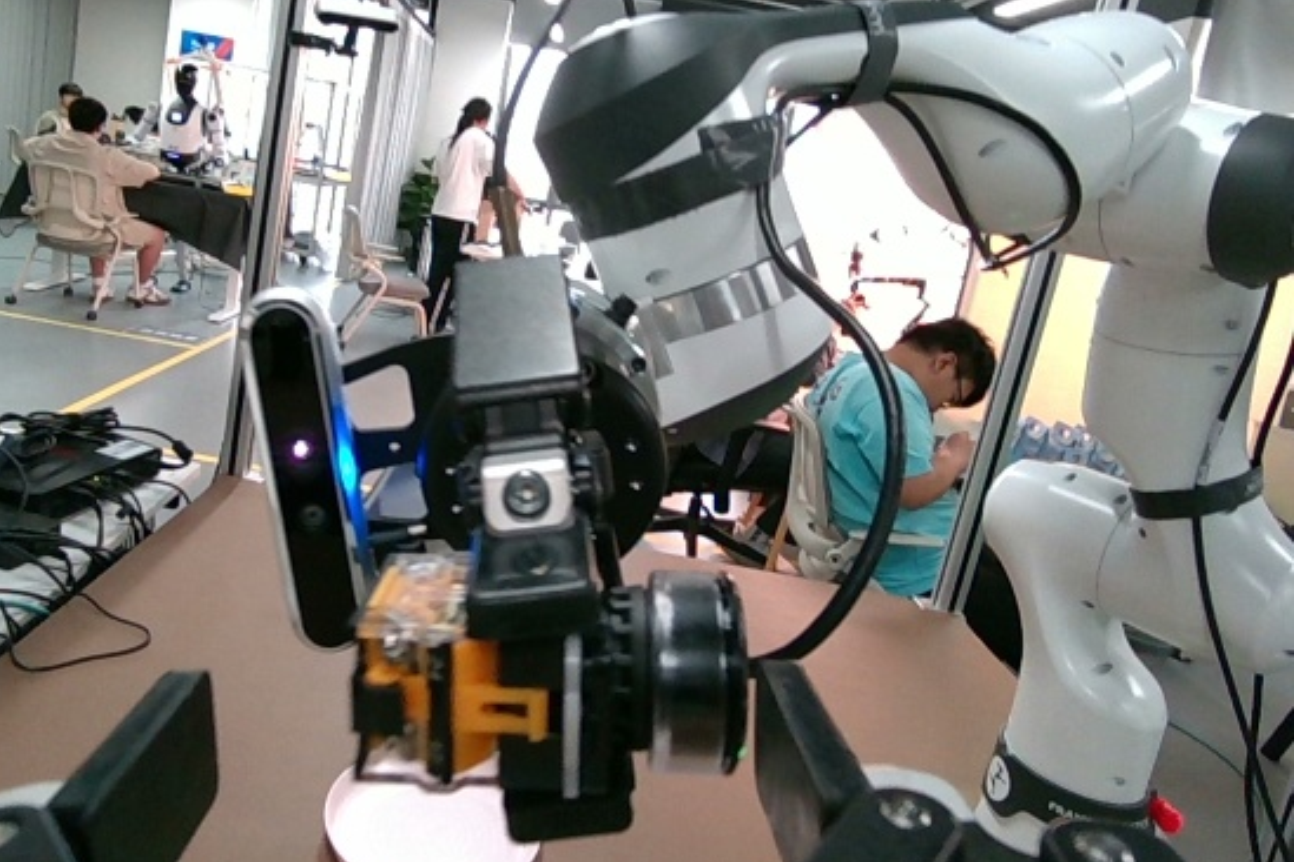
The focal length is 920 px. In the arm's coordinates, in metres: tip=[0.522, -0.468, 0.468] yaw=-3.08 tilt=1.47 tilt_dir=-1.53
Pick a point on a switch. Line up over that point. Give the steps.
Switch: at (491, 693)
Going straight down, the gripper lands at: (489, 682)
Offset right in the picture ≈ 0.001 m
Offset up in the picture ≈ -0.006 m
Picture right, in the arm's axes = (cos(yaw), sin(yaw)) = (cos(-3.08), sin(-3.08)) = (-0.998, -0.062)
Picture up, in the arm's axes = (-sin(yaw), cos(yaw)) = (0.062, -0.998)
Move = offset right · picture right + offset up · picture up = 0.001 · (-0.998, -0.062) + (-0.006) · (0.062, -0.998) = (-0.001, 0.006) m
Goal = tip + move = (0.522, -0.468) + (-0.001, 0.006) = (0.521, -0.462) m
Distance to move = √((-0.001)² + 0.006²) = 0.006 m
Lined up before the move (within 0.02 m)? 0.006 < 0.02, so yes
